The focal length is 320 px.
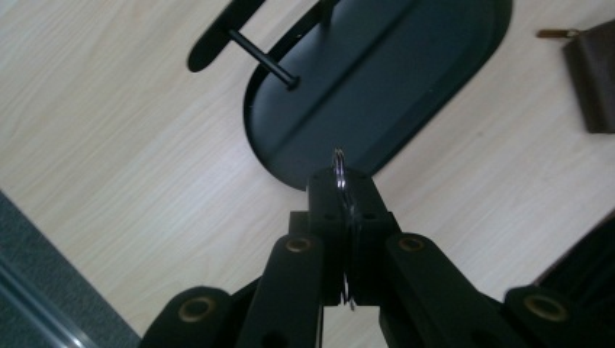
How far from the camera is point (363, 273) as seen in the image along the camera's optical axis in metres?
0.081

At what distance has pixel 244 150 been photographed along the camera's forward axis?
32.6 centimetres

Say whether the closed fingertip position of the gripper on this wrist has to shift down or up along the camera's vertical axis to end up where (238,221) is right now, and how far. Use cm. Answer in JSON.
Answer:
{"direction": "down", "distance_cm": 4.1}

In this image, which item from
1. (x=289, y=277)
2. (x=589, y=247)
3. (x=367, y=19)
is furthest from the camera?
(x=589, y=247)

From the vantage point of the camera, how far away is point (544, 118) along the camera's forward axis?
0.322 m

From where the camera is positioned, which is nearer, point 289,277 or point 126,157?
point 289,277

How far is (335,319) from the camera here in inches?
12.97

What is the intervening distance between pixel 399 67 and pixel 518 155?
0.503 feet

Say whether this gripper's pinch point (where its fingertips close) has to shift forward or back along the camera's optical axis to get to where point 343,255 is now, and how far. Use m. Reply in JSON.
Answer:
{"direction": "back", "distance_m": 0.031}

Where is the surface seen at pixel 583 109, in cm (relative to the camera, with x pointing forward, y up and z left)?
(31.8, 6.6, -28.1)

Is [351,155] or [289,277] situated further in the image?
[351,155]

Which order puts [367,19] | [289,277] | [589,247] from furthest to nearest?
1. [589,247]
2. [367,19]
3. [289,277]

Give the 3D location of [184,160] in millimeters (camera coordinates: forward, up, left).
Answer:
(327, 15, 128)

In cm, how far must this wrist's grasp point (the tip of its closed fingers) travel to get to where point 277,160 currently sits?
21.6

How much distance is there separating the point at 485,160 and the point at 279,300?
32.9 cm

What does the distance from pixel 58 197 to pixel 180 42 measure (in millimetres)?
208

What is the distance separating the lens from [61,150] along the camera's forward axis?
0.329 metres

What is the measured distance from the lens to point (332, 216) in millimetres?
84

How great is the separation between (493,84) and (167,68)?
13.29 inches

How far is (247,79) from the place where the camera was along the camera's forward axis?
0.325 meters

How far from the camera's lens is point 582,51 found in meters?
0.299

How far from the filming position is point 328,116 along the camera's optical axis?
324mm

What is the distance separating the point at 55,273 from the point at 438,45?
1259mm

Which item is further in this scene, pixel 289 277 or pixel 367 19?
pixel 367 19

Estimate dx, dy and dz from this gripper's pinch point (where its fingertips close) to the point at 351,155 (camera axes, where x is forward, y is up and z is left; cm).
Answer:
(21.2, 2.6, -3.6)

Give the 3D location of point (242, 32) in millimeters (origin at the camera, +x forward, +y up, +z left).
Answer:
(324, 146, 67)

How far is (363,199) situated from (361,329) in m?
0.289
